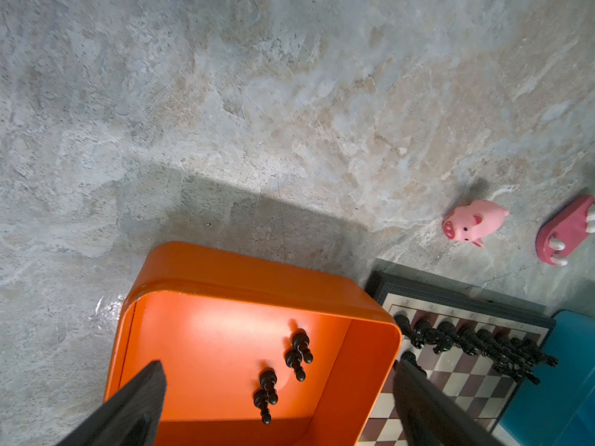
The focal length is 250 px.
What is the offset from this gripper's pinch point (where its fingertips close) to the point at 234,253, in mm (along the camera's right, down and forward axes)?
(-39, -32, 90)

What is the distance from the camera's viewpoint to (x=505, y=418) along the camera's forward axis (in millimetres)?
368

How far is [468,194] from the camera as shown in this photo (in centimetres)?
25.0

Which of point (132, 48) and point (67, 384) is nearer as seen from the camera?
point (132, 48)

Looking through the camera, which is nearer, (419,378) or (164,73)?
(419,378)

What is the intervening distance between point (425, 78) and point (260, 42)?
12.8 cm

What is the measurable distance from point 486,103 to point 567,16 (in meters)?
0.093

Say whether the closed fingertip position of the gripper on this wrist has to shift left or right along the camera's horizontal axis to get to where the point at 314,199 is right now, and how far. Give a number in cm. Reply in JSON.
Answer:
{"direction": "right", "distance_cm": 2.0}

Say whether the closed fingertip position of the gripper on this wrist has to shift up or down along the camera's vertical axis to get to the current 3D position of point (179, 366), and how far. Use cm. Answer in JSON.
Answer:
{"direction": "down", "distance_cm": 5.3}

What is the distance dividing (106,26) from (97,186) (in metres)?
0.081

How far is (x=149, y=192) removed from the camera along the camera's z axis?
0.511 ft

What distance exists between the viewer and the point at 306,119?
17.9cm

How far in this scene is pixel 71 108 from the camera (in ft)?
0.433

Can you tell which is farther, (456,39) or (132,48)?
(456,39)

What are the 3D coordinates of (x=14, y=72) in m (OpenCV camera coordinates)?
(-0.146, -0.073, 0.120)

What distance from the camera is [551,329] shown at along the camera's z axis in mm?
343

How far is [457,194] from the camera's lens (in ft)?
0.806

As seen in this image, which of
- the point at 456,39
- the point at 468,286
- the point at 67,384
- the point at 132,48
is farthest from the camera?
the point at 468,286

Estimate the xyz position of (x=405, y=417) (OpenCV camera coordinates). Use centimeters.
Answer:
(3.6, 6.2, 8.6)

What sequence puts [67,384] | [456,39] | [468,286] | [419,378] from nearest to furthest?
[419,378]
[67,384]
[456,39]
[468,286]

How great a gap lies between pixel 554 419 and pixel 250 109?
0.488 metres

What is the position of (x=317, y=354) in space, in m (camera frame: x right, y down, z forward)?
(0.018, 0.115, 0.234)

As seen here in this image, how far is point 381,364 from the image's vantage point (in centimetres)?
19.4

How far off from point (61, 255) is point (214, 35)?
0.157 meters

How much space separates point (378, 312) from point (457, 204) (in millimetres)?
140

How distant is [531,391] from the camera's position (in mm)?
352

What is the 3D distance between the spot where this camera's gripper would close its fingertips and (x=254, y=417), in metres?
0.184
